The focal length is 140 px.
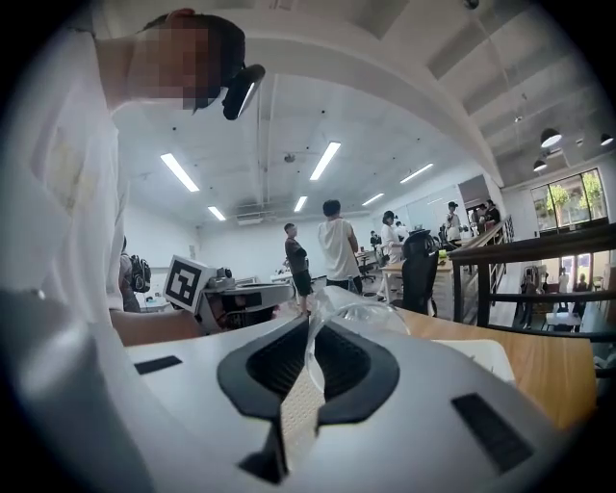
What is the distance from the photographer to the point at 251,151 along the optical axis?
254.4cm

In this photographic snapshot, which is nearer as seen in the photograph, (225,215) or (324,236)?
(324,236)

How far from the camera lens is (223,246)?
4905 mm

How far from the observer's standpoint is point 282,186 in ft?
14.604

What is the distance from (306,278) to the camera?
8.284 ft

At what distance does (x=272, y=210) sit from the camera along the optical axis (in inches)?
208.32

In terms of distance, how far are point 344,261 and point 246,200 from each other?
434.0 cm

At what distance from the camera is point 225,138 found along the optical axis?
201.5 cm

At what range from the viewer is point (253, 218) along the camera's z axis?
203.03 inches

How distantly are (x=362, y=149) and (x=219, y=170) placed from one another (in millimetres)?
3577

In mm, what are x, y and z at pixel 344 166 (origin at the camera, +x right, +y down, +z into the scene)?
(983, -2350, 4028)

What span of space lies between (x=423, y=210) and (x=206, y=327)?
18.845 ft

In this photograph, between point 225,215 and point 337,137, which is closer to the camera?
point 337,137

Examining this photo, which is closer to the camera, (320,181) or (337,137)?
(337,137)

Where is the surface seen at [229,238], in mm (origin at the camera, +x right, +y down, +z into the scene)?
(-3026, -220, 4988)

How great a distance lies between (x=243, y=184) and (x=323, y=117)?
8.568 feet

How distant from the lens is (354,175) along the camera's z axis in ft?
15.310
